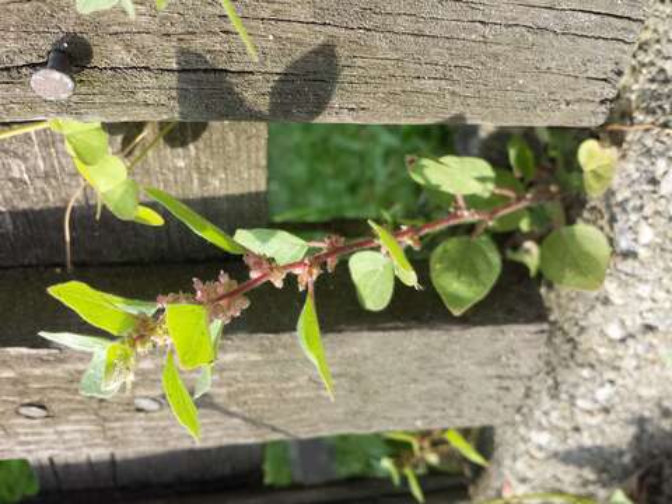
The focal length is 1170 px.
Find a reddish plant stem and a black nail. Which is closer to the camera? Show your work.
Reddish plant stem: at (401, 235), depth ≈ 29.7 cm
Black nail: at (53, 77), depth ≈ 24.6 cm
Depths: 24.6 < 29.7
Closer to the camera: black nail
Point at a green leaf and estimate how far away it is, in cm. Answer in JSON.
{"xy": [314, 342], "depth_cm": 25.6}
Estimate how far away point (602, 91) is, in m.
0.283
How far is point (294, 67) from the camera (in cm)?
26.1
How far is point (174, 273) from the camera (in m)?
0.309
